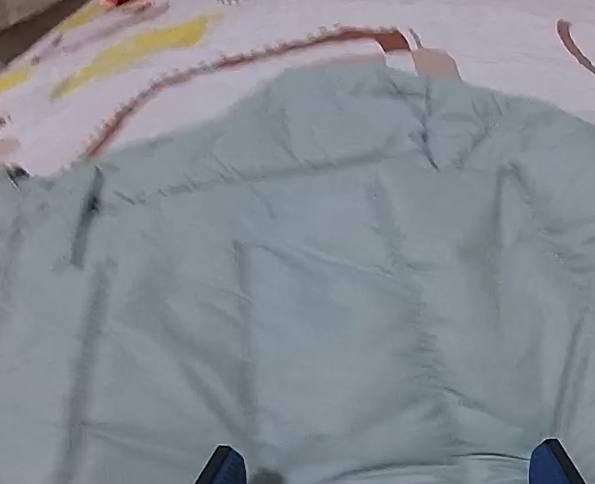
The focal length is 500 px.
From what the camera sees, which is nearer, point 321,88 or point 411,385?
point 411,385

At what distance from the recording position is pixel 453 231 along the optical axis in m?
0.165

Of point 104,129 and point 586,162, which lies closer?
point 586,162

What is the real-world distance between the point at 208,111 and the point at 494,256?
0.234m

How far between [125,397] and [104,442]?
1.6 cm

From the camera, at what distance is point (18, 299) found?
0.191m

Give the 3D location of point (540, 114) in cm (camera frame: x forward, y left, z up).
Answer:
(20.1, -10.6, 6.2)

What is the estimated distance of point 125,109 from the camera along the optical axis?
1.265ft

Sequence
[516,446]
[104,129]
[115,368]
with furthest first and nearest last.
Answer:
[104,129] > [115,368] > [516,446]

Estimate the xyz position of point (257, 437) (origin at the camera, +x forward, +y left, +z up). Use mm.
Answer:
(123, 11, -50)

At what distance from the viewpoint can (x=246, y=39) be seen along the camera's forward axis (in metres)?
0.449

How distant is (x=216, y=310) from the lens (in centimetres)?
16.0

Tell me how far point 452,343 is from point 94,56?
0.668 meters

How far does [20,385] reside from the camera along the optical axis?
0.156 meters

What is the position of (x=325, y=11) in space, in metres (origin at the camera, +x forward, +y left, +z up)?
(0.470, -0.019, 0.236)

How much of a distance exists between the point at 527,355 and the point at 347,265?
0.065 m

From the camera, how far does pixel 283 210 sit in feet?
0.624

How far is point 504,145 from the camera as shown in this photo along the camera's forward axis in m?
0.191

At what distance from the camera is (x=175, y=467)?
0.396 feet

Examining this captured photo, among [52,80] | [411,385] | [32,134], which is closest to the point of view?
[411,385]

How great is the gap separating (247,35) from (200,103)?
0.160m

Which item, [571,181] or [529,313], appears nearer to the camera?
[529,313]
